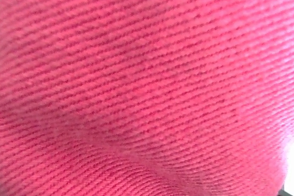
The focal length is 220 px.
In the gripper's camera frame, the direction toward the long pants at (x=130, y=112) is up.
